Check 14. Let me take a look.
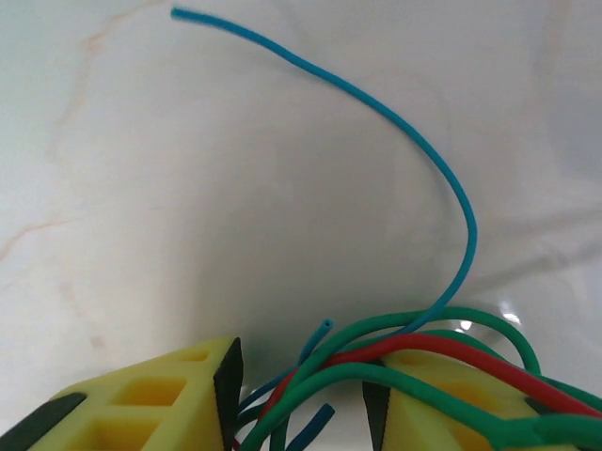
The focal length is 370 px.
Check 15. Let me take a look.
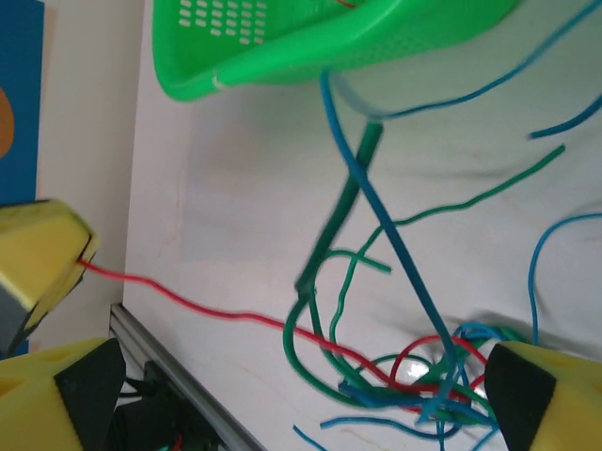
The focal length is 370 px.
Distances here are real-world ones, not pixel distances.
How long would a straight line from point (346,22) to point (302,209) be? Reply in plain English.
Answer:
Taking depth into account, point (346,22) and point (302,209) are 17.1 cm apart.
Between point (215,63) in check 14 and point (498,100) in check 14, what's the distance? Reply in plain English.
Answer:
Going straight from point (215,63) in check 14 to point (498,100) in check 14 covers 6.5 cm.
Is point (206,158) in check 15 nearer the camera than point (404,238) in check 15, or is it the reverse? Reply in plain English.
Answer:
Looking at point (206,158) in check 15 and point (404,238) in check 15, what sits nearer the lens is point (404,238) in check 15.
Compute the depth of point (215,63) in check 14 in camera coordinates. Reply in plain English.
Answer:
Measured from the camera, point (215,63) in check 14 is 8.5 cm away.
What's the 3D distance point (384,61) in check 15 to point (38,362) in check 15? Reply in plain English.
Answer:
The distance separating point (384,61) in check 15 and point (38,362) in check 15 is roughly 22.2 cm.
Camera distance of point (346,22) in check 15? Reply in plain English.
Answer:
The depth of point (346,22) in check 15 is 13.3 cm.
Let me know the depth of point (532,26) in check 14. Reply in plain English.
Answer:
The range from the camera to point (532,26) in check 14 is 7.9 cm.
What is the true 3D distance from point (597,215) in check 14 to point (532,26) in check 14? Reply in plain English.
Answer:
The 3D distance between point (597,215) in check 14 and point (532,26) in check 14 comes to 4.5 cm.
